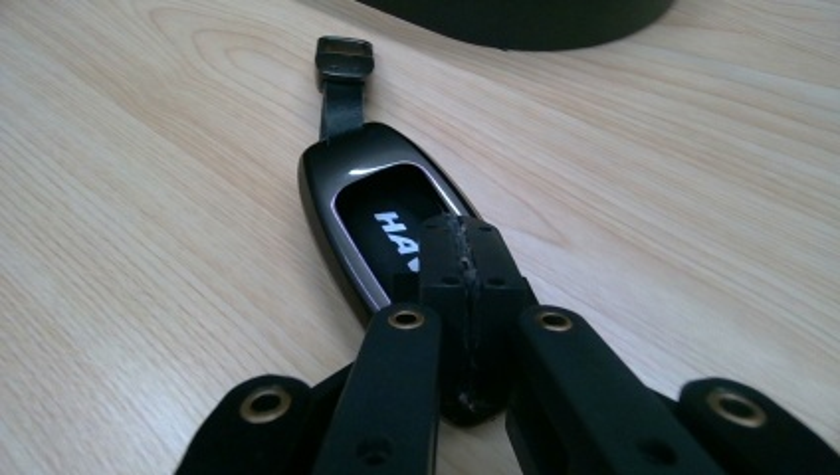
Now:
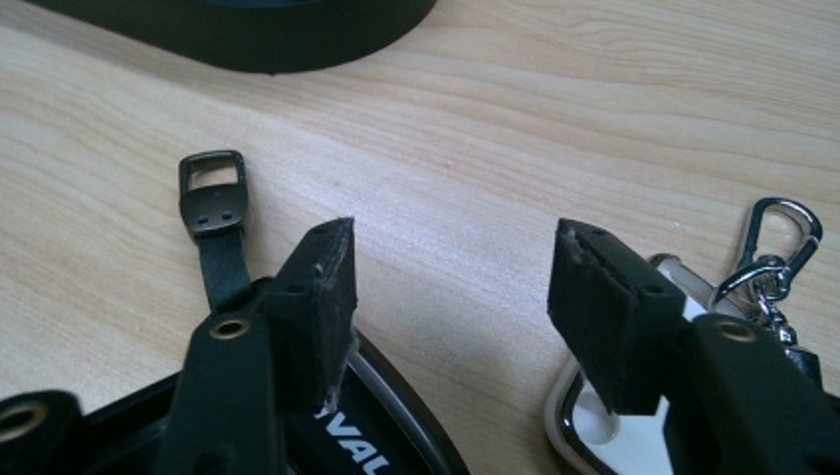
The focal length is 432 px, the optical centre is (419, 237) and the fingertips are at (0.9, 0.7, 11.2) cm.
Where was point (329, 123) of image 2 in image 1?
[570, 102]
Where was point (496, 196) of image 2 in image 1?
[766, 200]
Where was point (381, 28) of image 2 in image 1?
[616, 21]
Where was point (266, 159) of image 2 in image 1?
[503, 126]
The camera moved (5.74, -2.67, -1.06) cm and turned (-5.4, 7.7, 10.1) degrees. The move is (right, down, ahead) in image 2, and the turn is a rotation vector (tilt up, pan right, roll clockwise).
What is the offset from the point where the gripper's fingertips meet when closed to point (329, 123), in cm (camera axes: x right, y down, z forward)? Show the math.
In image 1: (570, 102)
Lens distortion: small
Without the rotation = (570, 102) rotated by (5.4, -7.7, -10.1) degrees = (483, 42)
Shift in x = 483 − 329 = 154 px
Pixels from centre = 483 − 419 = 64 px
Depth = (focal length × move right − pixels from centre × move ahead) / shift = (432 × 5.74 − 64 × (-1.06)) / 154 = (2479.68 − (-67.84)) / 154 = 2547.52 / 154 = 16.5 cm
Right of the camera = (x − centre x) × depth / focal length = (329 − 419) × 16.5 / 432 = -3.4 cm
Down from the camera = (y − centre y) × depth / focal length = (123 − 237) × 16.5 / 432 = -4.4 cm
From the fingertips = (right, down, depth) − fingertips = (-3.4, -4.4, 16.5) − (0.9, 0.7, 11.2) = (-4.3, -5.1, 5.3) cm
Between the fingers? no
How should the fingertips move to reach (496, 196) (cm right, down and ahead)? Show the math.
In image 1: (766, 200)
Lens distortion: small
Without the rotation = (766, 200) rotated by (5.4, -7.7, -10.1) degrees = (671, 112)
Shift in x = 671 − 496 = 175 px
Pixels from centre = 671 − 419 = 252 px
Depth = (focal length × move right − pixels from centre × move ahead) / shift = (432 × 5.74 − 252 × (-1.06)) / 175 = (2479.68 − (-267.12)) / 175 = 2746.8 / 175 = 15.7 cm
Right of the camera = (x − centre x) × depth / focal length = (496 − 419) × 15.7 / 432 = 2.8 cm
Down from the camera = (y − centre y) × depth / focal length = (196 − 237) × 15.7 / 432 = -1.5 cm
From the fingertips = (right, down, depth) − fingertips = (2.8, -1.5, 15.7) − (0.9, 0.7, 11.2) = (1.9, -2.2, 4.5) cm
Between the fingers? no
